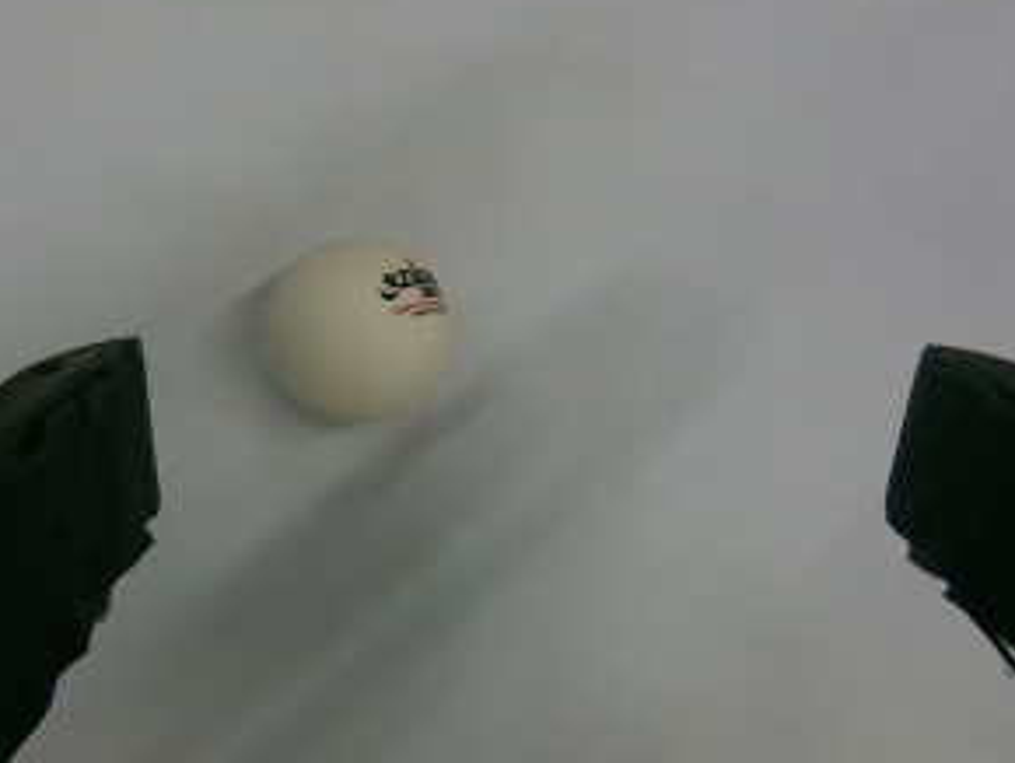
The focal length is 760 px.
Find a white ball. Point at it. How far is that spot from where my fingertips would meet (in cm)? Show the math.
Where the fingertips would meet: pixel (516, 394), depth ≈ 11.4 cm
White ball: pixel (355, 334), depth ≈ 14.8 cm
Forward = object depth - fingertip depth = 14.8 - 11.4 = 3.4 cm
Right of the fingertips ≈ -2.8 cm
Down from the fingertips ≈ -0.9 cm
Total distance = √(forward² + right² + down²) = √(3.4² + (-2.8)² + (-0.9)²) = 4.5 cm
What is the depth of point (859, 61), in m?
0.236
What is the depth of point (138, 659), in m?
0.158
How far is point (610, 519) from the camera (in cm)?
18.1
